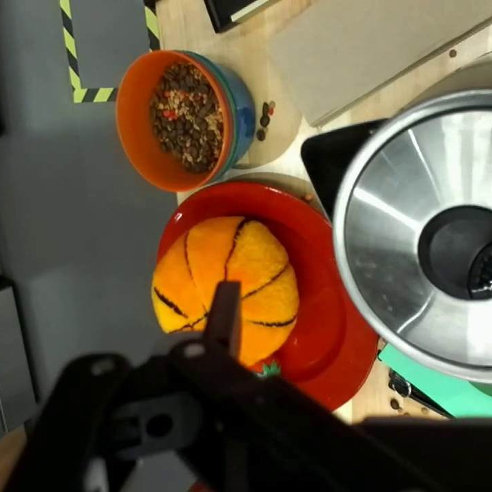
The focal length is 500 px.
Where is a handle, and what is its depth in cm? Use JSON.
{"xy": [339, 162], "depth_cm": 21.7}
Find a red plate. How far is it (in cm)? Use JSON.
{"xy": [329, 342], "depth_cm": 49.7}
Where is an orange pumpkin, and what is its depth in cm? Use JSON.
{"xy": [260, 273], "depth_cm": 42.5}
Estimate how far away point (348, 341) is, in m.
0.473
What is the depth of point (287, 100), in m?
0.446
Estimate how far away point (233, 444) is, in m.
0.093
